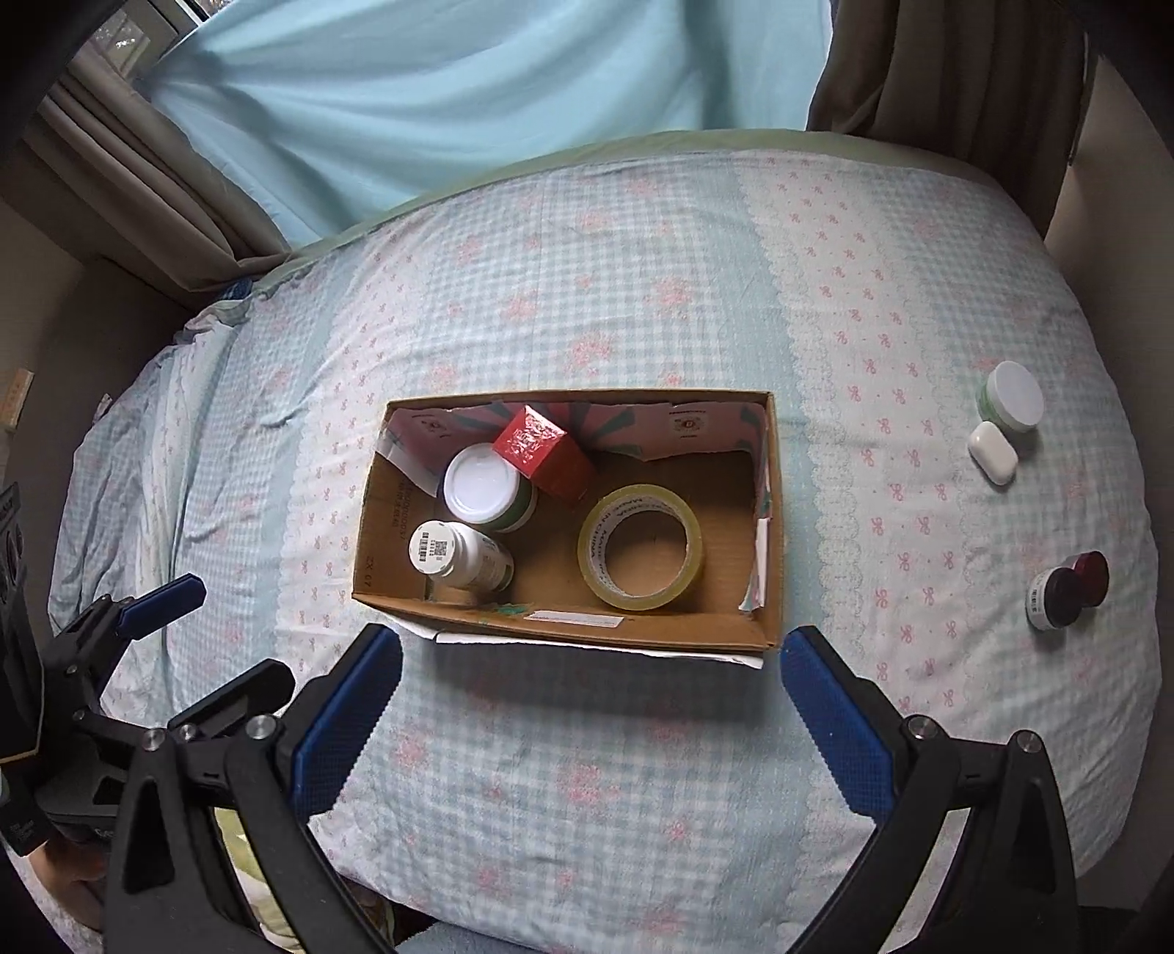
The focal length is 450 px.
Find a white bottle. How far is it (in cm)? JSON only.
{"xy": [455, 554], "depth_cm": 29.9}
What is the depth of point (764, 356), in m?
0.382
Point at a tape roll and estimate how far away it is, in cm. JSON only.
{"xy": [640, 546], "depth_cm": 37.1}
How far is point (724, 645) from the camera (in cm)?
24.6
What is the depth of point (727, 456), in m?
0.366
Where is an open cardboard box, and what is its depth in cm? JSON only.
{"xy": [770, 529], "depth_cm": 26.1}
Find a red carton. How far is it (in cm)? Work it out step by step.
Pixel: (544, 450)
Edge pixels: (529, 479), (567, 430)
Size in the image = sqrt((567 - 529)**2 + (479 - 430)**2) = 62 px
True size ~ 4.2 cm
Distance from the camera = focal length * true size / size in the image = 450 * 4.2 / 62 = 30.5 cm
